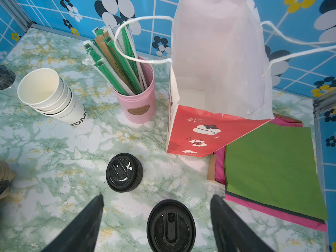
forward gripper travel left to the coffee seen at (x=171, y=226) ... 0.081 metres.
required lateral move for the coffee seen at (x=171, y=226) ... Right.
